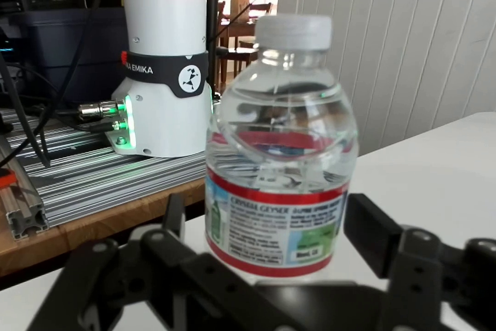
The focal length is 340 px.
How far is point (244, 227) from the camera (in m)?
0.137
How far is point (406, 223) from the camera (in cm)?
33.4
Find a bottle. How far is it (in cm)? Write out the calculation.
Pixel: (282, 147)
Edge pixels: (206, 147), (358, 149)
Apparent span = √((358 - 206)² + (149 - 147)²) = 152 px
Actual span ≈ 6.2 cm
Distance = focal length × actual span / apparent span = 340 × 6.2 / 152 = 13.9 cm
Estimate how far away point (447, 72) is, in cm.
111.8
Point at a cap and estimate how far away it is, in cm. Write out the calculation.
Pixel: (286, 31)
Edge pixels: (255, 30), (331, 33)
Apparent span = √((331 - 255)² + (33 - 30)²) = 76 px
Actual span ≈ 2.9 cm
Distance = focal length × actual span / apparent span = 340 × 2.9 / 76 = 13.0 cm
